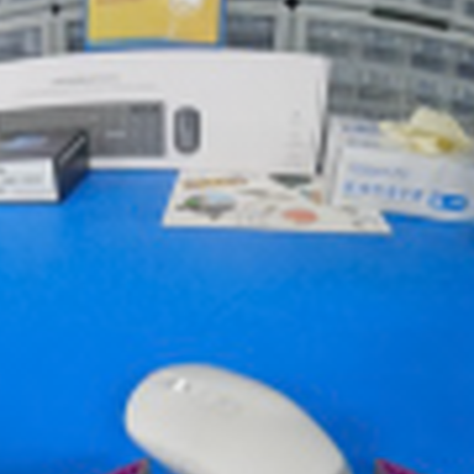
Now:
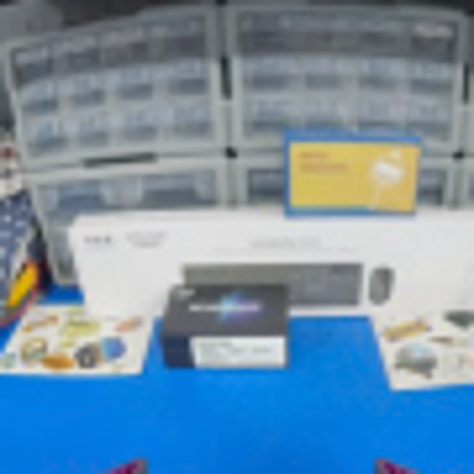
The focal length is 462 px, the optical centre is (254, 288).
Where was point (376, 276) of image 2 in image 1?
[181, 119]
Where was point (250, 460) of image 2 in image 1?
out of view
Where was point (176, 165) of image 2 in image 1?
[10, 25]
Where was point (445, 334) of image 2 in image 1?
[260, 188]
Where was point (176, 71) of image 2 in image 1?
out of view
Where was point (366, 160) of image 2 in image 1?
out of view
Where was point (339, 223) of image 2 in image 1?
[137, 56]
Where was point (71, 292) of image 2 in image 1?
out of view
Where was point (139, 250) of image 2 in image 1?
out of view
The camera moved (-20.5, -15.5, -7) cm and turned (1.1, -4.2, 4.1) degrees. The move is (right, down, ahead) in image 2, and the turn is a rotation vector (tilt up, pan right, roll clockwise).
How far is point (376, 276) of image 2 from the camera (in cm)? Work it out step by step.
Match in image 1: (181, 119)
Lens distortion: too large to triangulate
Depth ≈ 55.1 cm
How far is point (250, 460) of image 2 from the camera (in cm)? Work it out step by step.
Match in image 1: out of view, so can't triangulate
Depth ≈ 41.5 cm
